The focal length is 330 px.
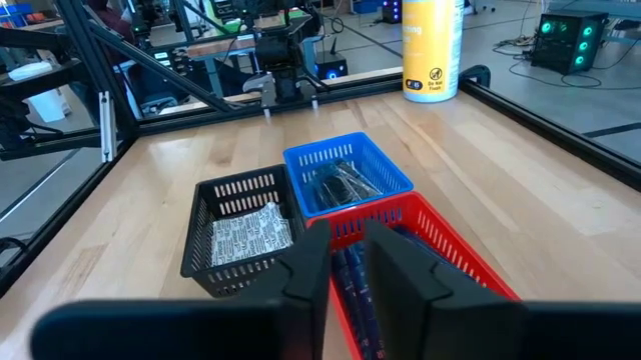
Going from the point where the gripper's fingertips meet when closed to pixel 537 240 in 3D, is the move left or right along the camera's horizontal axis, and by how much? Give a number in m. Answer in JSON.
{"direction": "right", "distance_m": 0.204}

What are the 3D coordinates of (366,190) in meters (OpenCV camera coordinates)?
(0.055, 0.013, 0.380)

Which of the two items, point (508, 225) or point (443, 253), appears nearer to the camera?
point (443, 253)

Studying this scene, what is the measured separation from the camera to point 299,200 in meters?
0.326

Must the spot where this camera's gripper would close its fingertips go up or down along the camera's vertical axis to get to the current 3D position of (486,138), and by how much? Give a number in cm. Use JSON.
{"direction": "up", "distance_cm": 8.2}

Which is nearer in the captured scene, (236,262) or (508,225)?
(236,262)

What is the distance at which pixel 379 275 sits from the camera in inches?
3.57

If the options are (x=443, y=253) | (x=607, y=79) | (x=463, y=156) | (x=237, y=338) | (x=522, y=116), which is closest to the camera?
(x=237, y=338)

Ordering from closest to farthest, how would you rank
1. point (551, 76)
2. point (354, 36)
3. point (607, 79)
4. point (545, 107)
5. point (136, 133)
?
1. point (136, 133)
2. point (545, 107)
3. point (607, 79)
4. point (551, 76)
5. point (354, 36)

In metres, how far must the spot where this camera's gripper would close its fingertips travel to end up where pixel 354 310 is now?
0.183

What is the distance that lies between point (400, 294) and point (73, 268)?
0.436 meters

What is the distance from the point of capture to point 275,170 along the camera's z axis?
0.403 m

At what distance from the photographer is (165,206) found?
18.20 inches

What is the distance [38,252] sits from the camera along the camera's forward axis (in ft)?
1.379

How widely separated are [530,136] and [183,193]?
527mm

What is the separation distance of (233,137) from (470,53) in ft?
13.867

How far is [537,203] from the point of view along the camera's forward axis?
0.360 meters

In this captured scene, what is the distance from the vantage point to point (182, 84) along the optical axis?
675 mm

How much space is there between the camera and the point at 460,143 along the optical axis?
497 millimetres

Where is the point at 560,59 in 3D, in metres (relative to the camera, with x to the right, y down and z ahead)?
(2.285, -1.137, 3.036)

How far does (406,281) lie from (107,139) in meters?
0.721

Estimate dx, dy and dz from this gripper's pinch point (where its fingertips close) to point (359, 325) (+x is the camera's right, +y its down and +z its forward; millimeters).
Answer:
(21, 98, 148)

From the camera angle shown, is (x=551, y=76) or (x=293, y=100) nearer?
(x=293, y=100)

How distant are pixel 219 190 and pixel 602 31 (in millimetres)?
3825

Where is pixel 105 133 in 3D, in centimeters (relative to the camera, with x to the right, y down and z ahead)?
(-42.3, -9.2, 63.9)

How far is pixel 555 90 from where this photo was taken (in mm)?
2712

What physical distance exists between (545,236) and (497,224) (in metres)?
0.043
